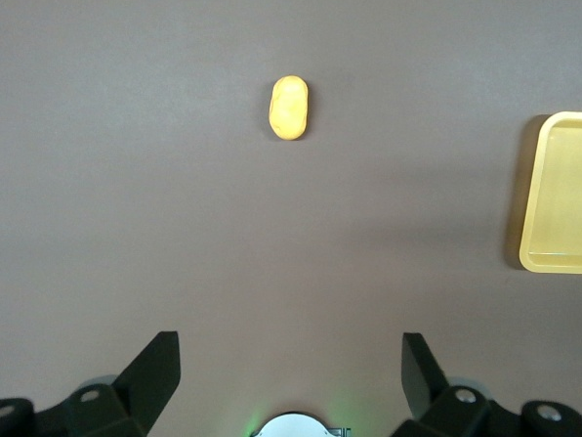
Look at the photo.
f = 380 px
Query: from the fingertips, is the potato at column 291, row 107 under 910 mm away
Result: Yes
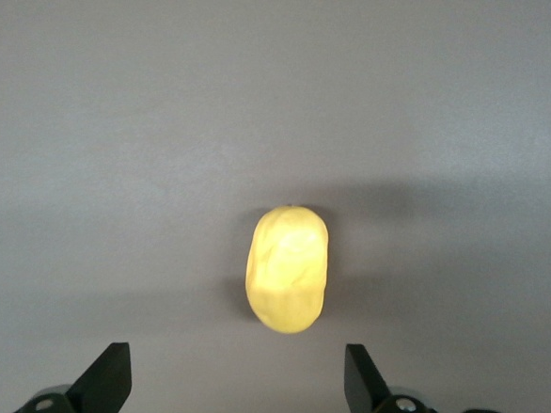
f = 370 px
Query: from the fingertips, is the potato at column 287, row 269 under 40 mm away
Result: No
